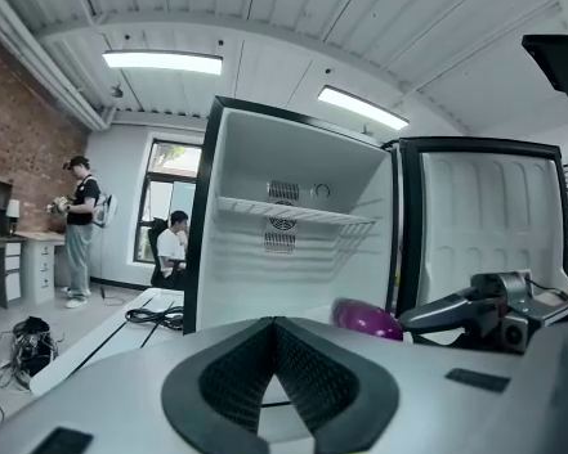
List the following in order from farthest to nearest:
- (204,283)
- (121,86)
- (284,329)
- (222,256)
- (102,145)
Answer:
(102,145), (121,86), (222,256), (204,283), (284,329)

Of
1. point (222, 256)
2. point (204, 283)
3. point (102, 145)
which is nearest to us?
point (204, 283)

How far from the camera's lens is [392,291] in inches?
15.11

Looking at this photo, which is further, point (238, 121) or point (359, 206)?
point (359, 206)

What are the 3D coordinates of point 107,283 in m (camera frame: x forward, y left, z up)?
(2.460, 2.912, -0.967)

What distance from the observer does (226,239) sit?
50.1 centimetres

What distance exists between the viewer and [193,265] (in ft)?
0.93

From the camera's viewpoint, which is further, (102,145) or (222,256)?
(102,145)

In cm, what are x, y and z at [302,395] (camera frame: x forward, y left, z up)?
(8.0, -1.0, -8.5)

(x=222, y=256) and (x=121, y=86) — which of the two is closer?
(x=222, y=256)

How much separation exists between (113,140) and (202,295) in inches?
152.21

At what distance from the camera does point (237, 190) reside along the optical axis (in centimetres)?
51.1

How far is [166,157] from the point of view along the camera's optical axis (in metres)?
3.05

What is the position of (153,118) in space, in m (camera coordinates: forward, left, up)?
(2.643, 2.185, 1.852)

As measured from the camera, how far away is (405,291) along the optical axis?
35.5 cm

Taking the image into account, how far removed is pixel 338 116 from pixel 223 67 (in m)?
1.75

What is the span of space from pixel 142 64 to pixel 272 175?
2.08 metres

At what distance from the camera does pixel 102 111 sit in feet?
7.26

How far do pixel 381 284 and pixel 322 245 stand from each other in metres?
0.22

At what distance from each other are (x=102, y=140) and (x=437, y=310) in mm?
4246

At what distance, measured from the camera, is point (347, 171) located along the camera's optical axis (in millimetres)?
508

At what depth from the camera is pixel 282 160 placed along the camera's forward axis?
464 mm

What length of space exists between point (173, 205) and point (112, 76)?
2184mm
